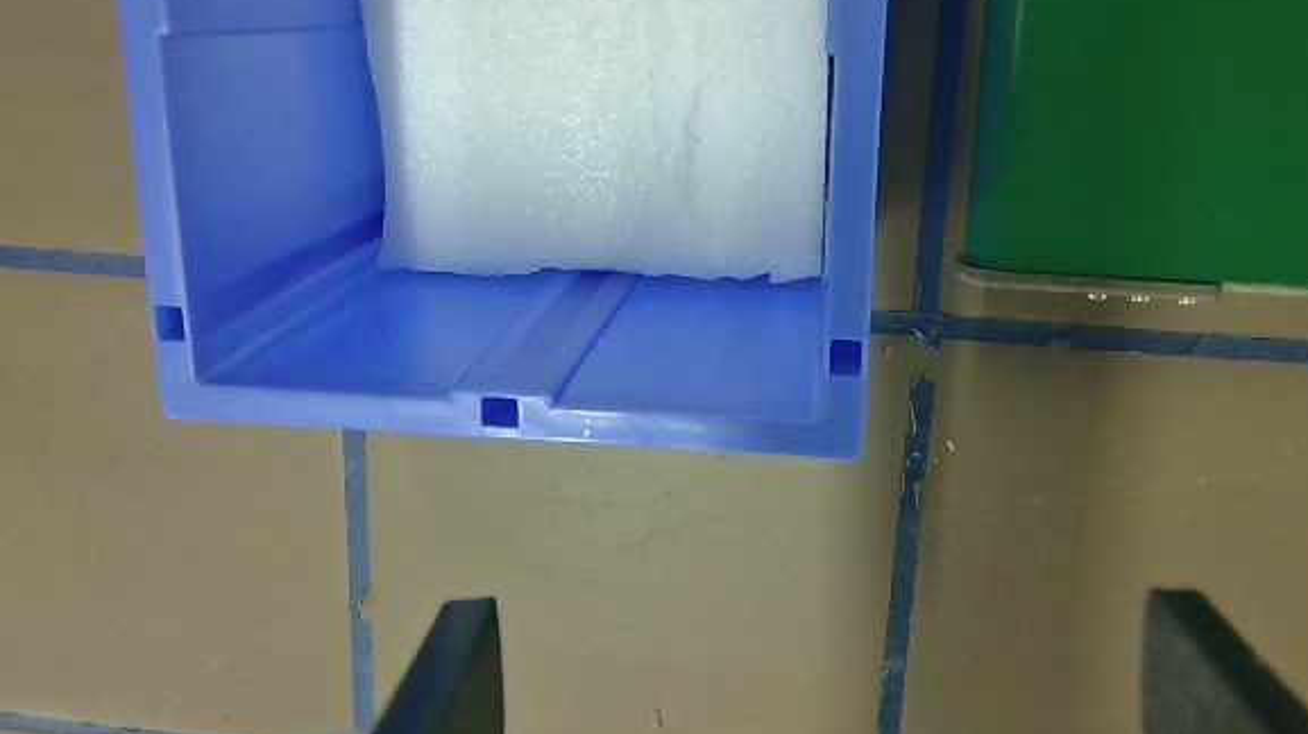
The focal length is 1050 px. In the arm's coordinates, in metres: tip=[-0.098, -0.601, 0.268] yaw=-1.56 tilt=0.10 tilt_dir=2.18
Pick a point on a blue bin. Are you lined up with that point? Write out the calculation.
Blue bin: at (279, 318)
Going straight down, the gripper lands at: (819, 372)
Offset right in the image ≈ -0.175 m
Offset up in the image ≈ 0.005 m
Image right, in the arm's axes = (cos(yaw), sin(yaw)) = (cos(-1.56), sin(-1.56)) = (0.011, -1.000)
Image up, in the arm's axes = (-sin(yaw), cos(yaw)) = (1.000, 0.011)
Move = offset right × image right + offset up × image up = -0.175 × (0.011, -1.000) + 0.005 × (1.000, 0.011) = (0.003, 0.175) m
New position = tip + move = (-0.098, -0.601) + (0.003, 0.175) = (-0.095, -0.426) m
Length of the move = √(0.003² + 0.175²) = 0.175 m
Lined up (within 0.02 m)? 0.175 ≥ 0.02, so no
